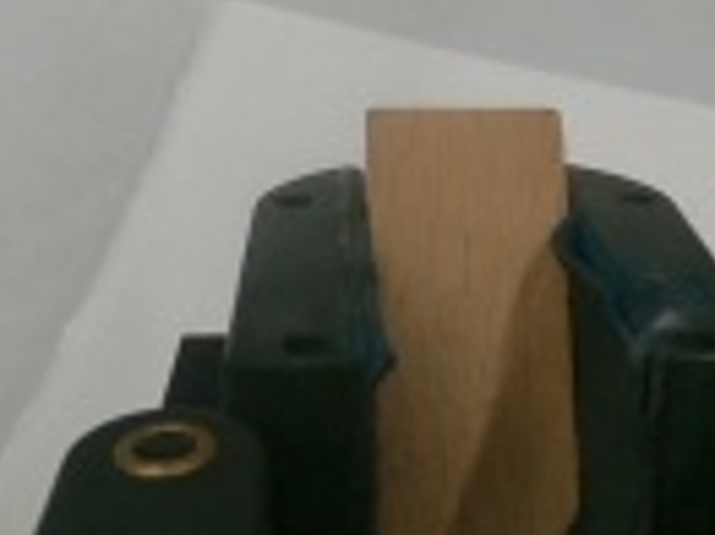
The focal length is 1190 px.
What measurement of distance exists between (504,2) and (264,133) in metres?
0.045

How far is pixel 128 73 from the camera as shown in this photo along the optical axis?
0.631 ft

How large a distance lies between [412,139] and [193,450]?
0.126ft

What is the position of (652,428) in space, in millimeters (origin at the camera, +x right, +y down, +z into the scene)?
(21, 11, 83)

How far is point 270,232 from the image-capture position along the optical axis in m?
0.101

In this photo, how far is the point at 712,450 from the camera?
83 mm

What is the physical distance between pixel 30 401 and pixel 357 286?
0.093m

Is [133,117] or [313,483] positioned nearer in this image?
[313,483]

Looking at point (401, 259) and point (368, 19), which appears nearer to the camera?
point (401, 259)

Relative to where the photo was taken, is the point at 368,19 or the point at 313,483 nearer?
the point at 313,483

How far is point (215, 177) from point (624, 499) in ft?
0.360

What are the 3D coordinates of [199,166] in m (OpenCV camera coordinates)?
(-0.024, -0.015, 0.185)

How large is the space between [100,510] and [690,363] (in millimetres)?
41

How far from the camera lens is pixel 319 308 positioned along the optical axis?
89 millimetres

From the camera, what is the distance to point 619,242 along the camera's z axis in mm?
97

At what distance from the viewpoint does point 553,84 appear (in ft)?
0.616

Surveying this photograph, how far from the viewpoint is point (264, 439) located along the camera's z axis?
82 millimetres

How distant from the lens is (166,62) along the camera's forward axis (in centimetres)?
19.3

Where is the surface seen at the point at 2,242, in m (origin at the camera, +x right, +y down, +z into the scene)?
(-0.053, -0.003, 0.182)

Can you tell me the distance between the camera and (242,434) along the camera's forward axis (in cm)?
7.9
